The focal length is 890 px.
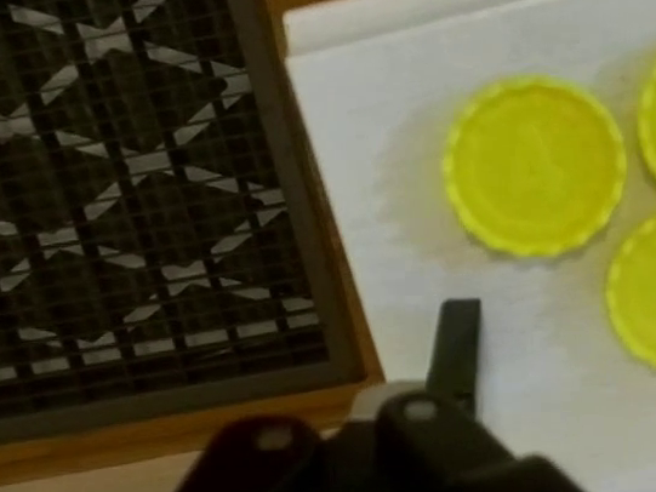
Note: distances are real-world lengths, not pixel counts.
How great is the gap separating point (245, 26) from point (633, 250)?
691 millimetres

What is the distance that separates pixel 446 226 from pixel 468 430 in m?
0.056

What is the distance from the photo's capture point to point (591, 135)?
148mm

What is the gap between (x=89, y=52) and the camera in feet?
2.802

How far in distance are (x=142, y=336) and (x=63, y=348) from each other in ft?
0.264

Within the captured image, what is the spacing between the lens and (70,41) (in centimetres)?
85.3

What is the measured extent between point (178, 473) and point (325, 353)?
0.178 meters

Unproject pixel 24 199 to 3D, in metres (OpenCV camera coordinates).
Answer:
(-0.280, -0.045, 0.917)

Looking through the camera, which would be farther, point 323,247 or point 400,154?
point 323,247

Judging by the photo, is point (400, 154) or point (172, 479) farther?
point (172, 479)

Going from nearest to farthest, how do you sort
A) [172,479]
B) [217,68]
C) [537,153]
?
1. [537,153]
2. [217,68]
3. [172,479]

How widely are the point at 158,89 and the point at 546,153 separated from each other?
2.433ft

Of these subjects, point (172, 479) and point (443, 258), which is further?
point (172, 479)

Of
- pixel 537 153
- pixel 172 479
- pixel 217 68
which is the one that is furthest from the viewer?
pixel 172 479

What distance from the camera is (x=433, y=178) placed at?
6.30 inches

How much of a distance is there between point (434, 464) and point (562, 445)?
2.98 inches

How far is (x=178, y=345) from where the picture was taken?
0.936 m

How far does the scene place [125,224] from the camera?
91.0 cm

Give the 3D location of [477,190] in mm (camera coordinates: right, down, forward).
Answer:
(26, -10, 155)

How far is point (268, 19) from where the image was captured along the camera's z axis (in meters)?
0.799

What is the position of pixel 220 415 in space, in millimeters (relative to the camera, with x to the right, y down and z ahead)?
(-104, 170, 936)

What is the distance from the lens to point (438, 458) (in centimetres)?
10.8

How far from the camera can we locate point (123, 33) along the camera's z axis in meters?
0.840
